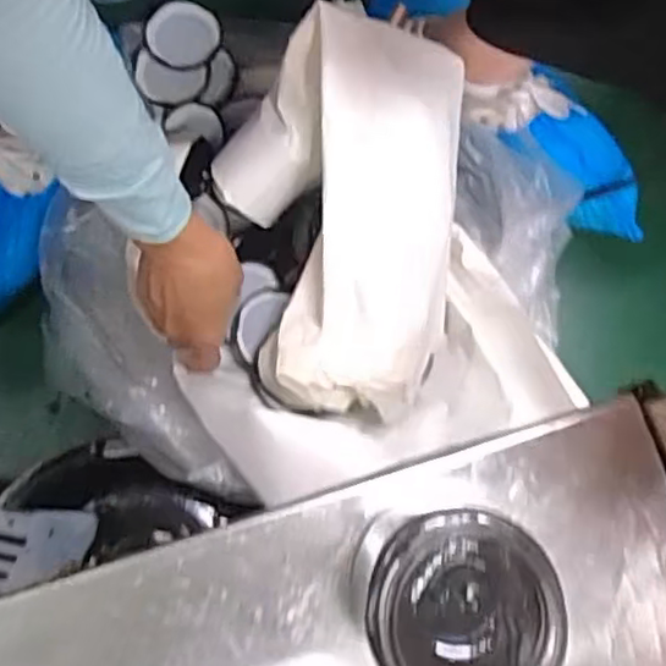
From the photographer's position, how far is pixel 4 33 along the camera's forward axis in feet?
1.04

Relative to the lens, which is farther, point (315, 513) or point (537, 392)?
point (537, 392)

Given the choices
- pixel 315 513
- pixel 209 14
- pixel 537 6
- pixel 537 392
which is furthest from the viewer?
pixel 209 14

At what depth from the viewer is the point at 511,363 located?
1.891 ft

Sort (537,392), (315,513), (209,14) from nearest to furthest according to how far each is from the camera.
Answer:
(315,513) < (537,392) < (209,14)

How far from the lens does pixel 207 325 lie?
0.54 meters

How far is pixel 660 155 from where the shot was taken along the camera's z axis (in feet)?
2.24

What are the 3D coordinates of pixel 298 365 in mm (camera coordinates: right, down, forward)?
(-24, 19, 555)

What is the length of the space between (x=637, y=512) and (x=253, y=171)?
1.146ft

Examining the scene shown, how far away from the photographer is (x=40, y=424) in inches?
25.43

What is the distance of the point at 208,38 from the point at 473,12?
9.19 inches

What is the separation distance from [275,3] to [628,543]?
1.794ft

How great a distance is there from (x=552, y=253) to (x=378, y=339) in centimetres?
15.7

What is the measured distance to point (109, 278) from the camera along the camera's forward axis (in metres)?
0.61

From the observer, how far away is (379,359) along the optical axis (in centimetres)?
53.8

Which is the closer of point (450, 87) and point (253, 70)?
point (450, 87)

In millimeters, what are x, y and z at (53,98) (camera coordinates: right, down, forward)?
(-128, -107, 352)

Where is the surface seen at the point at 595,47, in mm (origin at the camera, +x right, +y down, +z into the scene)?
(169, -185, 501)

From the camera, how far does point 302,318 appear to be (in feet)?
1.87

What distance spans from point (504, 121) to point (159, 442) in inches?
13.74

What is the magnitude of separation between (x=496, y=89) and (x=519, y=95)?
0.059ft

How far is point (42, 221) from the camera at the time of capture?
0.61 meters

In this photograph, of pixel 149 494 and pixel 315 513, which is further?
pixel 149 494
